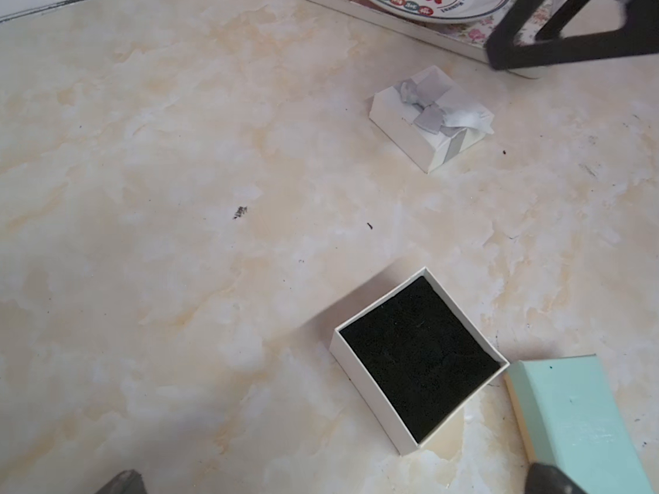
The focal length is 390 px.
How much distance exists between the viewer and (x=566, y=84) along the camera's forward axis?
42.0cm

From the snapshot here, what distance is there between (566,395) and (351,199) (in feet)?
0.616

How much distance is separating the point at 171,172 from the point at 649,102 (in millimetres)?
479

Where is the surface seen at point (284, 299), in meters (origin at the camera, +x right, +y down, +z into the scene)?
(-0.029, 0.033, 0.262)

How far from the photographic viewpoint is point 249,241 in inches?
11.07

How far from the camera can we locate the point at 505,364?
21.9 cm

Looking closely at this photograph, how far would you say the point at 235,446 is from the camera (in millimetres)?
213

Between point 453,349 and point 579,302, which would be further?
point 579,302

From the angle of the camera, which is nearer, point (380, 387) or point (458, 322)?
point (380, 387)

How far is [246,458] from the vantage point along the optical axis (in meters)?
0.210

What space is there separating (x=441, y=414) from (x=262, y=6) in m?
0.415

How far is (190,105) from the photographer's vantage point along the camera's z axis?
0.344 meters

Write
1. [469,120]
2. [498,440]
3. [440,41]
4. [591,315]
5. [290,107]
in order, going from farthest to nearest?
1. [440,41]
2. [290,107]
3. [469,120]
4. [591,315]
5. [498,440]

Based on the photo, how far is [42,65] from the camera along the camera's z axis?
0.350m

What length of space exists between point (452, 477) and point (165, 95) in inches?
13.73

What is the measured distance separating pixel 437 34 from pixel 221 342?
36.4 centimetres

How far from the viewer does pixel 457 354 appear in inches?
8.95

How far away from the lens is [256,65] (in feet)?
1.248

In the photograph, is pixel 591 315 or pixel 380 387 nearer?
pixel 380 387

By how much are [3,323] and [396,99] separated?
1.040 ft

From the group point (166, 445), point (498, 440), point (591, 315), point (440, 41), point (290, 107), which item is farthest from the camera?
point (440, 41)

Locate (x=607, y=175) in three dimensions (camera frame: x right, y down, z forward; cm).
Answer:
(25.0, -5.9, 35.6)

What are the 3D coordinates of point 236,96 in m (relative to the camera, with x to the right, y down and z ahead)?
(-0.082, -0.124, 0.356)
